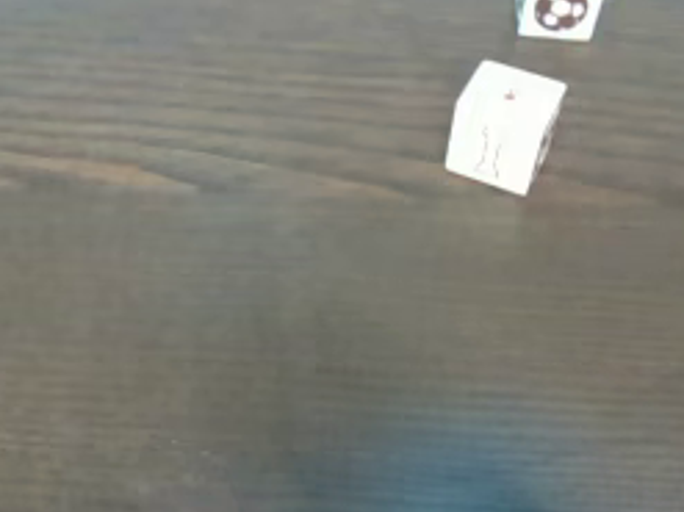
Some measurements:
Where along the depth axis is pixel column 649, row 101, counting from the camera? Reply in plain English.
That's 360 mm.

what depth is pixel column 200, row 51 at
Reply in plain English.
It's roughly 369 mm from the lens.

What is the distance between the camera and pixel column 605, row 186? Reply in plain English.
That's 323 mm.

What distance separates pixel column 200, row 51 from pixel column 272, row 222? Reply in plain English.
I'd say 103 mm.

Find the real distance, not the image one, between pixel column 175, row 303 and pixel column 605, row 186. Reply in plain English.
Just about 156 mm.

